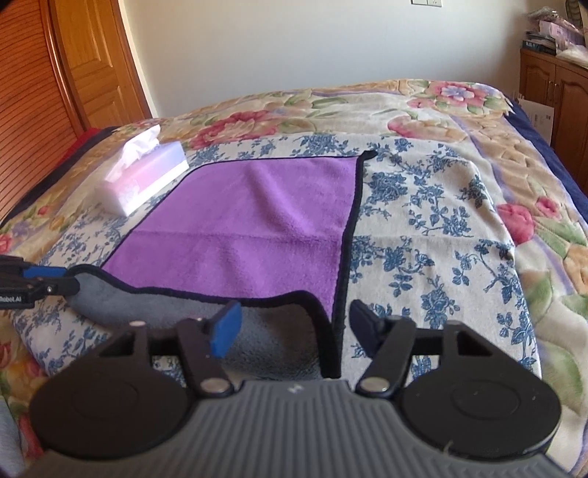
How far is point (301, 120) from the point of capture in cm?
58.9

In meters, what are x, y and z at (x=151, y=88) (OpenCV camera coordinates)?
(-1.046, -1.107, 1.543)

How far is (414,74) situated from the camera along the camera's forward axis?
117.3cm

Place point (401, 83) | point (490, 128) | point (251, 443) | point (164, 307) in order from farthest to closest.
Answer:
point (401, 83) → point (490, 128) → point (164, 307) → point (251, 443)

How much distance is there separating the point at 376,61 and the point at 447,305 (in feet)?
4.82

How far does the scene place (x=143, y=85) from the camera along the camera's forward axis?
1497 millimetres

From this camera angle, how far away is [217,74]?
1420 mm

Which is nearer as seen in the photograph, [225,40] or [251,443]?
[251,443]

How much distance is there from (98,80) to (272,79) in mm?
1120

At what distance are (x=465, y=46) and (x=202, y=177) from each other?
1514 mm

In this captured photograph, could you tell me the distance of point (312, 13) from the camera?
106.3cm

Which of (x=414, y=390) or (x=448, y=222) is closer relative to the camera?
(x=414, y=390)

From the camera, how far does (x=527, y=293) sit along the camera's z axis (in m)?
0.18

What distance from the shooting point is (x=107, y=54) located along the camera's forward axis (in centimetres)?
112.3

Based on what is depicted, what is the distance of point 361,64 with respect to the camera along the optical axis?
48.02 inches

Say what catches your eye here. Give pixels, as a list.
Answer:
- wooden door [92,63]

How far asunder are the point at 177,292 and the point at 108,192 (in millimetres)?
250

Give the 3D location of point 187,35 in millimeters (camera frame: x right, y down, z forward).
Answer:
(-675, -1280, 1237)
